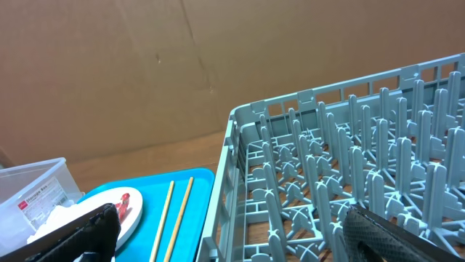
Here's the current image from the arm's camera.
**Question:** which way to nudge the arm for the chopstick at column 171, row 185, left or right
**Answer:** Left.

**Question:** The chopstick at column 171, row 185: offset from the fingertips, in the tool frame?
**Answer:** Left by 11.7 cm, down by 21.8 cm and forward by 30.2 cm.

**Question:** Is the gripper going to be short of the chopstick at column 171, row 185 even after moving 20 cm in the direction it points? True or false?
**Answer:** True.

